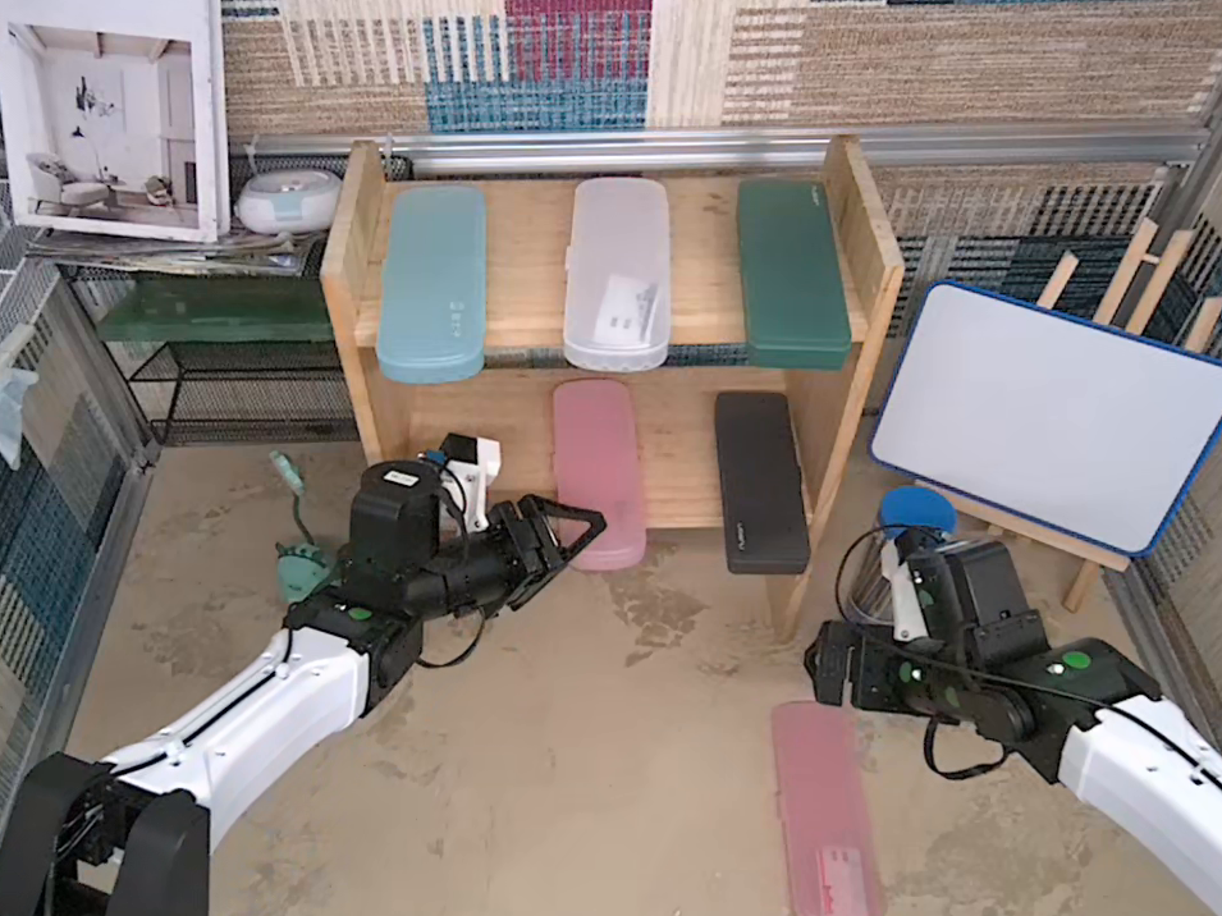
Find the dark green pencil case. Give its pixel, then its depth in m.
(795, 317), 0.694 m
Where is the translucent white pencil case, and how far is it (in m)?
(616, 285), 0.704 m
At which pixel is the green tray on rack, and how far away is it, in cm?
(160, 310), 100.4 cm
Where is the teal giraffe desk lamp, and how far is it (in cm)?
(288, 473), 86.9 cm
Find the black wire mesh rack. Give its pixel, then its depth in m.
(192, 389), 1.213 m
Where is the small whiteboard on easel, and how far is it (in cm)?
(1046, 430), 108.0 cm
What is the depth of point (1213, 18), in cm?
88.8
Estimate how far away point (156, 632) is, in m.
1.048
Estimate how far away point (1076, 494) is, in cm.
94.0
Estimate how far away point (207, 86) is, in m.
0.804
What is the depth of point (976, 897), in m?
0.865
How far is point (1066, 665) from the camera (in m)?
0.585
